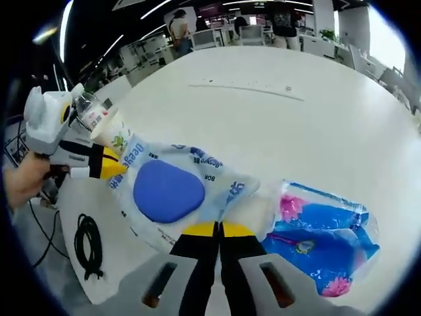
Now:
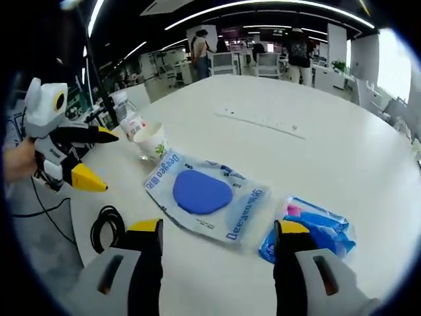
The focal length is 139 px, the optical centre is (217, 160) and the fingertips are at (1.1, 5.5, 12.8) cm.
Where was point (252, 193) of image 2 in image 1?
[231, 189]
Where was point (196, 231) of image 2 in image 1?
[156, 246]
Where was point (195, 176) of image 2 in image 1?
[159, 169]
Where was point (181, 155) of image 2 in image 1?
[145, 142]
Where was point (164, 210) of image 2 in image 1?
[125, 217]
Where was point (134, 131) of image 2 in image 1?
[95, 124]
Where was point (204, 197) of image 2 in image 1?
[169, 198]
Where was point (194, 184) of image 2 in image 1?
[156, 180]
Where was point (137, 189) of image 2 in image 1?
[105, 191]
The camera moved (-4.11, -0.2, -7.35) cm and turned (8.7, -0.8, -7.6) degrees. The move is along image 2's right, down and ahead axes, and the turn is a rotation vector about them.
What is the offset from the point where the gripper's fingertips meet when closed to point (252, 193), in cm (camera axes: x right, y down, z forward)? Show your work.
Same point in image 1: (231, 189)
Lens distortion: small
Without the rotation = (231, 189) rotated by (-8.7, 0.8, 7.6) degrees = (228, 214)
Shift in x = 228 − 252 = -24 px
Pixels from centre = 228 − 217 = 11 px
Depth = (focal length × move right − pixels from centre × move ahead) / shift = (139 × (-4.11) − 11 × (-7.35)) / (-24) = (-571.29 − (-80.85)) / (-24) = -490.44 / (-24) = 20.4 cm
Right of the camera ≈ 5.4 cm
Down from the camera ≈ 5.0 cm
Offset = (right, down, depth) − fingertips = (5.4, 5.0, 20.4) − (1.1, 5.5, 12.8) = (4.3, -0.5, 7.6) cm
Between the fingers? no
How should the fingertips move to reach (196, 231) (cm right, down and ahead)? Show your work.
Same point in image 1: (156, 246)
Lens distortion: too large to triangulate
Depth by eye ≈ 17.3 cm
Right of the camera ≈ -2.9 cm
Down from the camera ≈ 9.8 cm
Offset = (right, down, depth) − fingertips = (-2.9, 9.8, 17.3) − (1.1, 5.5, 12.8) = (-4.0, 4.3, 4.5) cm
Between the fingers? no
